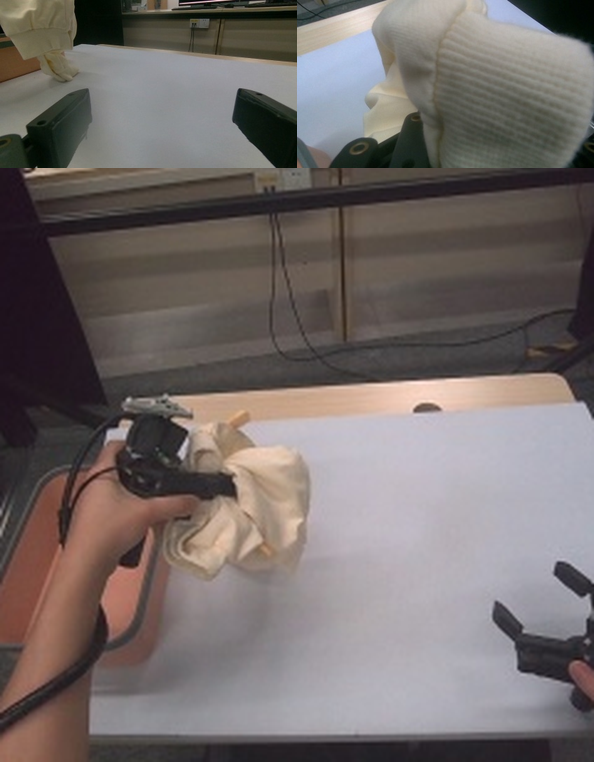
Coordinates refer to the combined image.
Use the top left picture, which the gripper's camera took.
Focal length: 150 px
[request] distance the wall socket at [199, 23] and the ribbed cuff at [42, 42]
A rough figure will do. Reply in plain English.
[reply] Close to 53 in.
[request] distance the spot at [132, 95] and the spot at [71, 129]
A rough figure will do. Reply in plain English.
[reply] Close to 8 in.
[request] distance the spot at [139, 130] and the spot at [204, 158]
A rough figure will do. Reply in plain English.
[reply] Close to 3 in.
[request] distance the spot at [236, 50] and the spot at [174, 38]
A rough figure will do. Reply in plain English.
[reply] Close to 23 in.
